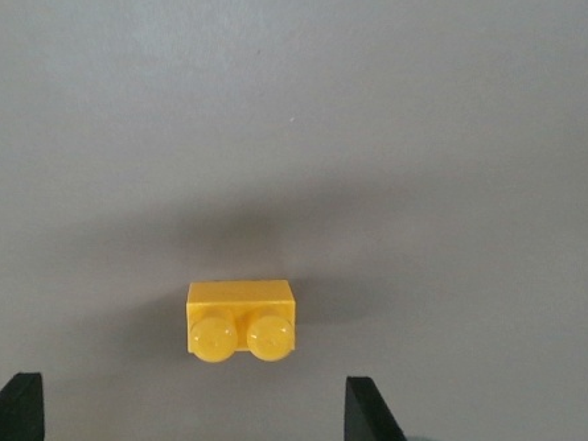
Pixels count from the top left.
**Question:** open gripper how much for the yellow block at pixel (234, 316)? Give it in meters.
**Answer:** 0.042 m.

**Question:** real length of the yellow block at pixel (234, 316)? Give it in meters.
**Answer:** 0.060 m.

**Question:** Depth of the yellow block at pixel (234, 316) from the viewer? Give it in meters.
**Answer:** 0.293 m.

